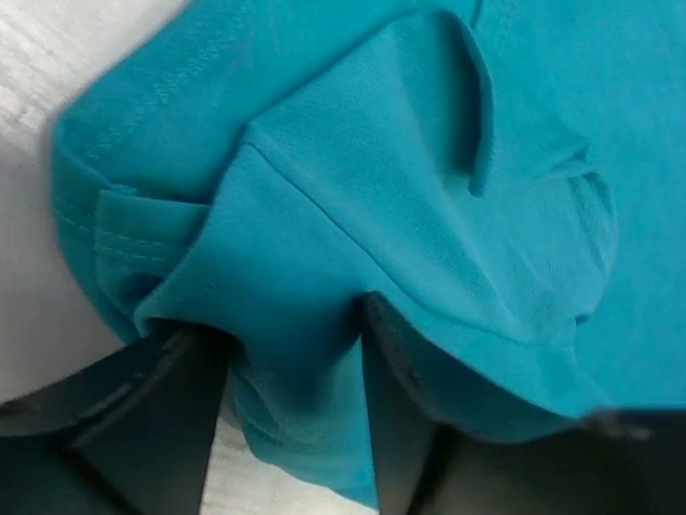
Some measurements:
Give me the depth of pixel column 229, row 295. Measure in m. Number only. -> 0.127
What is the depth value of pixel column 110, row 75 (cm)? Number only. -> 11.6
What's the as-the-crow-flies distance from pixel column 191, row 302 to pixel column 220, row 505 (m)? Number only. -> 0.074
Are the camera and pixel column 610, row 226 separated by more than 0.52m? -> no
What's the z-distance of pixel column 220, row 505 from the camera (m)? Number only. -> 0.165
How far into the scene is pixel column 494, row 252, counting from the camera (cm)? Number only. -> 20.3
